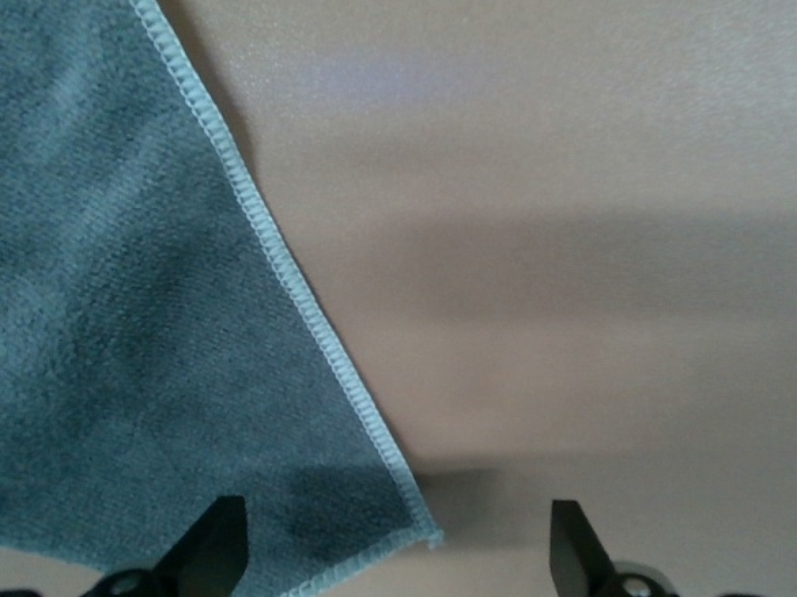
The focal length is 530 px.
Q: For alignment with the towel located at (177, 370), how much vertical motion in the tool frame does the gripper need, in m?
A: 0.045 up
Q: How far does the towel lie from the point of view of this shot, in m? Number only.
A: 0.156
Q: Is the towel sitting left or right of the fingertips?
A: left
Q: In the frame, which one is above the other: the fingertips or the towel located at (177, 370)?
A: the towel located at (177, 370)
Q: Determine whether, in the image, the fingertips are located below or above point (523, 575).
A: above
